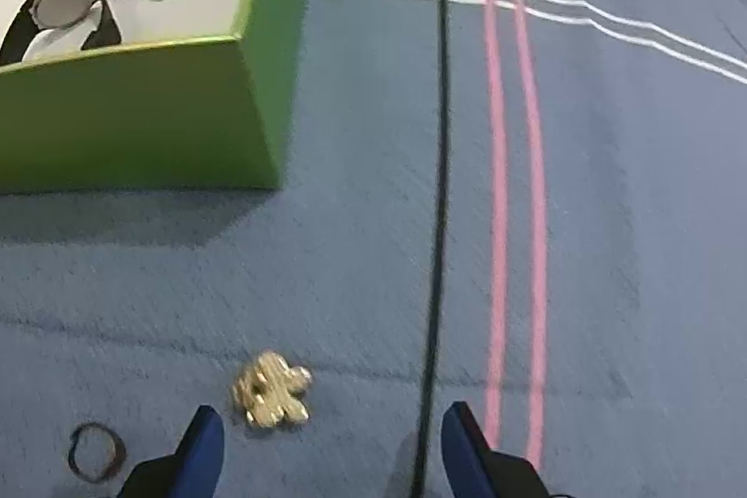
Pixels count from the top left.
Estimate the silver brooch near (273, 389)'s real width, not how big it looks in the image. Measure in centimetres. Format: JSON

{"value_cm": 2.3}

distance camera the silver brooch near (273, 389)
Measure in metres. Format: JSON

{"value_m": 0.143}

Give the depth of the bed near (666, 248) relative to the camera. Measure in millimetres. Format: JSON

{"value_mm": 157}

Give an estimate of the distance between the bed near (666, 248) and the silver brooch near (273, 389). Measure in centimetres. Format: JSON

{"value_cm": 15.0}

